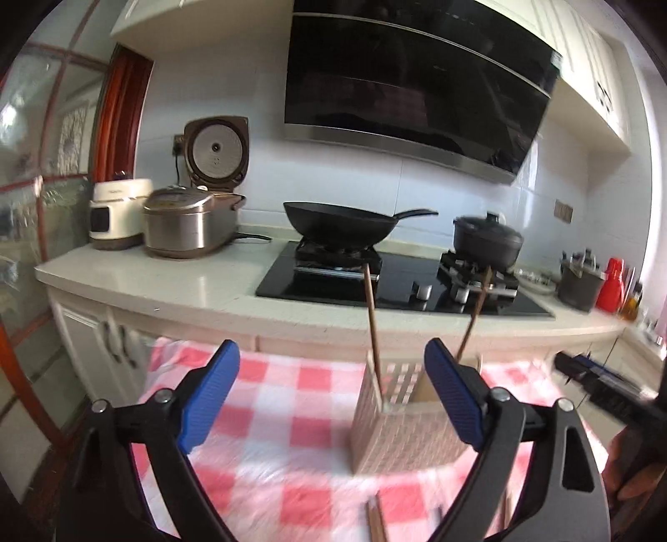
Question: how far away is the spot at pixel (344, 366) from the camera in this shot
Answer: 463 mm

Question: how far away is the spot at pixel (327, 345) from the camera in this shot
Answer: 453 mm

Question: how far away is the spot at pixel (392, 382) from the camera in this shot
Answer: 282 mm

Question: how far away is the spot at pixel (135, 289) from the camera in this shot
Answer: 428 mm

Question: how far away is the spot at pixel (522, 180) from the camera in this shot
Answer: 913 mm

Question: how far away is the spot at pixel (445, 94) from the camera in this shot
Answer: 621 mm

